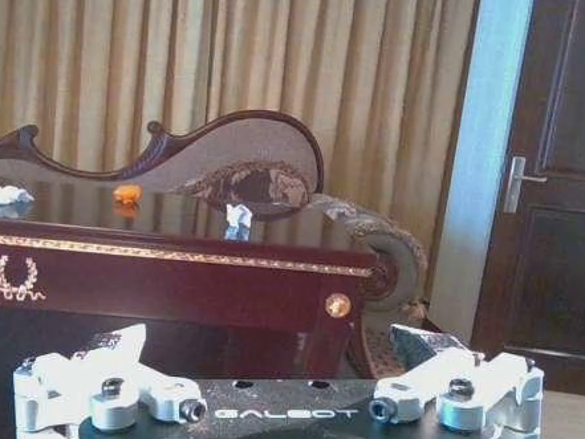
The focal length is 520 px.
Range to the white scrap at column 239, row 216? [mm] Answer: Estimated at 944 mm.
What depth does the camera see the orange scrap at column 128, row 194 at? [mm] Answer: Around 1034 mm.
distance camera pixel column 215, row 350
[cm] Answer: Approximately 131.7 cm.
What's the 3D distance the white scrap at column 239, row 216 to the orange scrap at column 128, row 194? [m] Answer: I get 0.259 m.
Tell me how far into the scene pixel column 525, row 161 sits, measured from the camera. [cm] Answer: Approximately 226.1 cm.
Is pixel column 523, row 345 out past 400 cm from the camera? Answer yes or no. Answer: no
